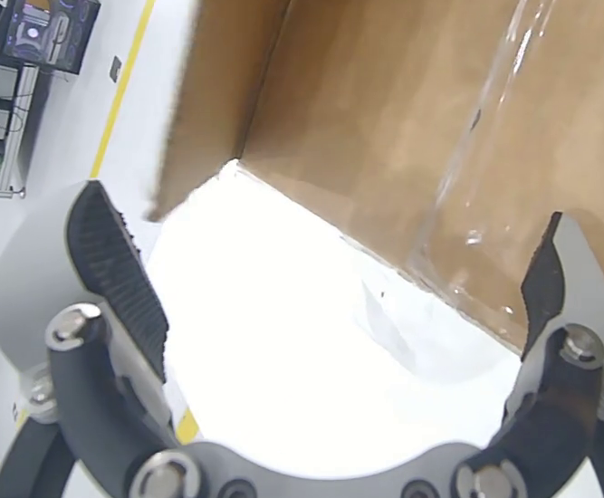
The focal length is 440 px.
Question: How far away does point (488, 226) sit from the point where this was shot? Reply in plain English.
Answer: 5.2 inches or so.

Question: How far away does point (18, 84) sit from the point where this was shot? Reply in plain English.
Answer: 113.9 inches or so.

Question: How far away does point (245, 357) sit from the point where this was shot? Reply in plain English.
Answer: 19.5 inches or so.

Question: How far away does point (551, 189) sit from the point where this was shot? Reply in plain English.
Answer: 4.7 inches or so.

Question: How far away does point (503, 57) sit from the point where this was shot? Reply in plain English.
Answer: 5.0 inches or so.

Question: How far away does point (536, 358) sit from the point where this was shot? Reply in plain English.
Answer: 3.4 inches or so.

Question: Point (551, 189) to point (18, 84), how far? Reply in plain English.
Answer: Around 141.5 inches, point to point.

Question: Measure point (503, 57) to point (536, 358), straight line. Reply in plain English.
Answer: 3.6 inches

